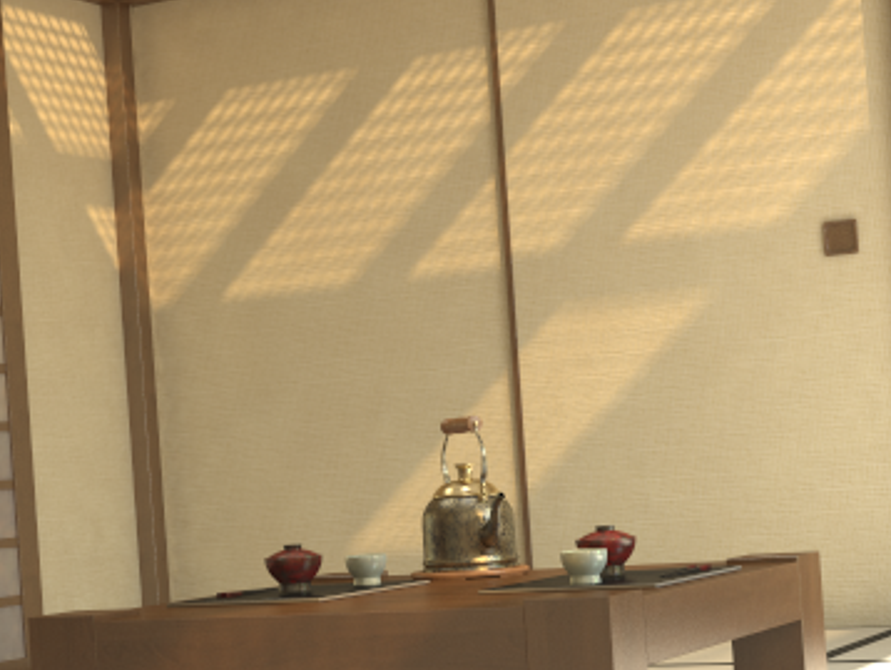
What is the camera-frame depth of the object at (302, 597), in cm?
383.5
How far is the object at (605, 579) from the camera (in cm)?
359.2
